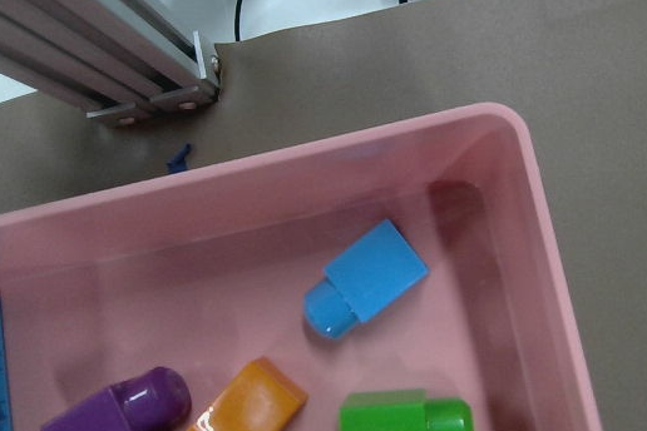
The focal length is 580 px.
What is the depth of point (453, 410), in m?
0.262
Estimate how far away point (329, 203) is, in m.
0.289
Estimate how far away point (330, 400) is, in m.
0.286
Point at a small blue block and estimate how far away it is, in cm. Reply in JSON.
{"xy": [379, 267], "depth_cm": 26.2}
